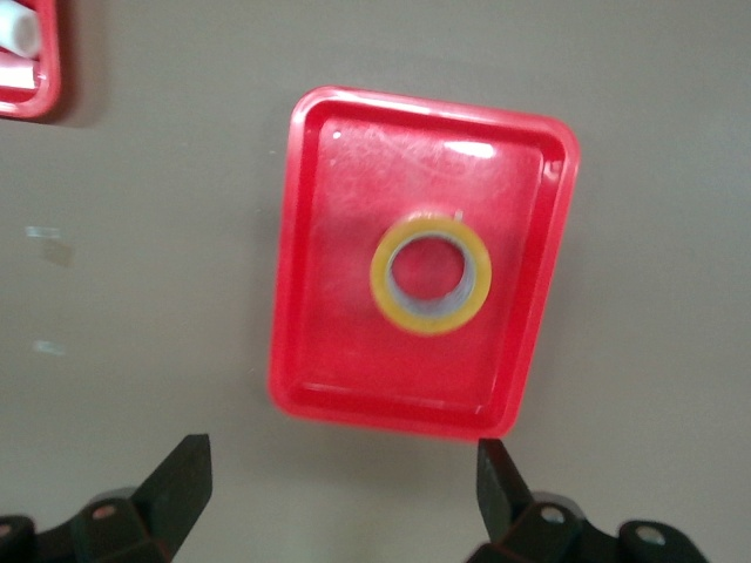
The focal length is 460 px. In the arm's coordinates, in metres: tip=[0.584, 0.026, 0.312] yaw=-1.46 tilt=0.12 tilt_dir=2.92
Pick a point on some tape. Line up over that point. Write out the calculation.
Tape: at (439, 316)
Going straight down, the gripper lands at: (374, 282)
Error right in the picture ~ 0.061 m
Error up in the picture ~ -0.032 m
Picture right, in the arm's axes = (cos(yaw), sin(yaw)) = (cos(-1.46), sin(-1.46)) = (0.111, -0.994)
Picture up, in the arm's axes = (-sin(yaw), cos(yaw)) = (0.994, 0.111)
Move = error right * picture right + error up * picture up = 0.061 * (0.111, -0.994) + (-0.032) * (0.994, 0.111) = (-0.025, -0.064) m
New position = tip + move = (0.584, 0.026) + (-0.025, -0.064) = (0.559, -0.038) m
Length of the move = sqrt((-0.025)**2 + (-0.064)**2) = 0.069 m
Lined up to begin with (within 0.02 m)? 0.069 >= 0.02, so no
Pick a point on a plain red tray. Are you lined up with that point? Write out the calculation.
Plain red tray: at (373, 157)
Going straight down, the gripper lands at: (374, 282)
Error right in the picture ~ -0.001 m
Error up in the picture ~ 0.116 m
Picture right, in the arm's axes = (cos(yaw), sin(yaw)) = (cos(-1.46), sin(-1.46)) = (0.111, -0.994)
Picture up, in the arm's axes = (-sin(yaw), cos(yaw)) = (0.994, 0.111)
Move = error right * picture right + error up * picture up = -0.001 * (0.111, -0.994) + 0.116 * (0.994, 0.111) = (0.115, 0.014) m
New position = tip + move = (0.584, 0.026) + (0.115, 0.014) = (0.699, 0.040) m
Length of the move = sqrt(0.115**2 + 0.014**2) = 0.116 m
Lined up (within 0.02 m)? 0.116 >= 0.02, so no
